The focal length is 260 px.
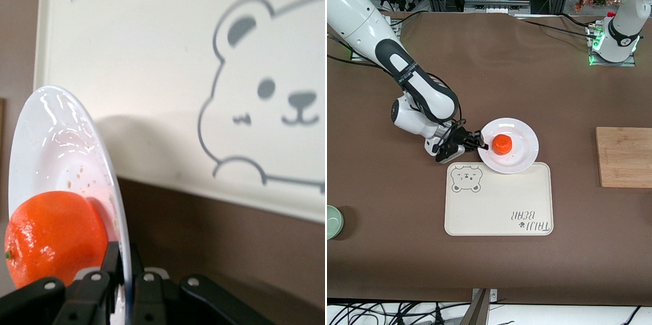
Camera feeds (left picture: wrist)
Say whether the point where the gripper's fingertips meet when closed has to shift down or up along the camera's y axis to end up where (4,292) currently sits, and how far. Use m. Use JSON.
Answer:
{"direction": "down", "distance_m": 0.165}

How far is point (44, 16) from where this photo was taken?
32.7cm

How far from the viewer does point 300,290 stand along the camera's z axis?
0.13 m

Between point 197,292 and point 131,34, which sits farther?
point 131,34

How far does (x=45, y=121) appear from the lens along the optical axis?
22.3cm

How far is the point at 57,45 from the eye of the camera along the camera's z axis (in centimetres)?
30.7

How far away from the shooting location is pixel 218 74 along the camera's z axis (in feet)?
0.52

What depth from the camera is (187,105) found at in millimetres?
174

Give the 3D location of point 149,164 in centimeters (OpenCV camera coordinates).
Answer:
(-1.0, 0.1, 19.6)

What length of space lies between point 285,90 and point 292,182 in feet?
0.15

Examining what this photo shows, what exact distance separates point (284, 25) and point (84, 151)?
158mm

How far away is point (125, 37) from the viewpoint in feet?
0.72

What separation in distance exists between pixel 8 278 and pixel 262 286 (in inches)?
17.24

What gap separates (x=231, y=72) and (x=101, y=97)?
13.1 cm

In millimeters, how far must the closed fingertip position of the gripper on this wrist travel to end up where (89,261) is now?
25

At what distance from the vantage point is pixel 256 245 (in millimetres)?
143

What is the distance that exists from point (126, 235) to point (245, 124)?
3.43 inches

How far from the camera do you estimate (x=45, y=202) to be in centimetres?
17.6

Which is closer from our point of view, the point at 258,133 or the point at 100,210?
the point at 258,133

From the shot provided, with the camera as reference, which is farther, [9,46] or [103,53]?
[9,46]

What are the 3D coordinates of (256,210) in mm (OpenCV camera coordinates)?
(50, 25, 143)

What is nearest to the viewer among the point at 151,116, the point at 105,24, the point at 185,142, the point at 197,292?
the point at 197,292

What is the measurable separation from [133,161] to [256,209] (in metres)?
0.10

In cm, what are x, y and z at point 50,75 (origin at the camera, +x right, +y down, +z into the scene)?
(-13.9, -10.8, 31.6)

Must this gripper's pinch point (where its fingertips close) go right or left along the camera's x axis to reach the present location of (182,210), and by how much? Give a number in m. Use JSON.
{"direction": "right", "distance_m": 0.036}

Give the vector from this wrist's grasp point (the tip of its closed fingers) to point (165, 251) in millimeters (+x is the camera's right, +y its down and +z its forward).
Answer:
(25, 3, 24)

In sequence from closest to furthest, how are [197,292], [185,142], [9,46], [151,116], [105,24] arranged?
[197,292]
[185,142]
[151,116]
[105,24]
[9,46]
